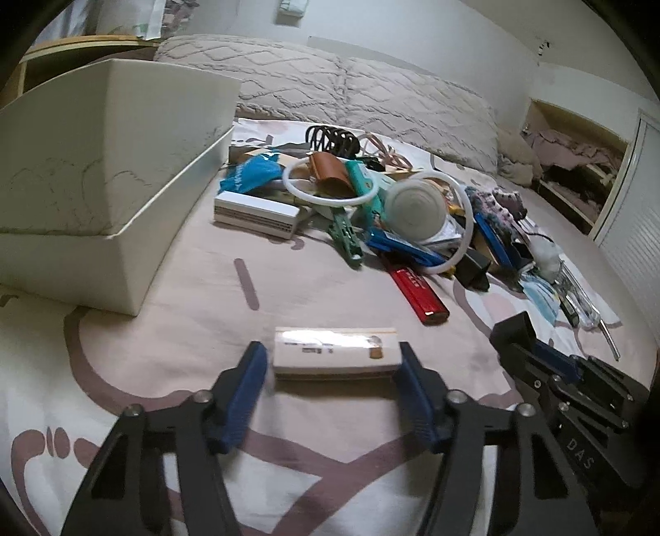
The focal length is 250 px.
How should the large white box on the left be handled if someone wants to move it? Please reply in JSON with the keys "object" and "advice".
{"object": "large white box on the left", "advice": "Support it from both sides and keep it level, in case there is something inside."}
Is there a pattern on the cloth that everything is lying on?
Yes, the pale cloth has a brownish-mauve swirling pattern.
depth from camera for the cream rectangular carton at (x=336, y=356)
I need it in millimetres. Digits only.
97
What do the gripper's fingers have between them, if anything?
There is a small, shiny white block-shaped object between the gripper's fingers.
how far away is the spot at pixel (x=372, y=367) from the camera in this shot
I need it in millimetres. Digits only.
96
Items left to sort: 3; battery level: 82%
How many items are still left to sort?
There are 3 items left to sort.
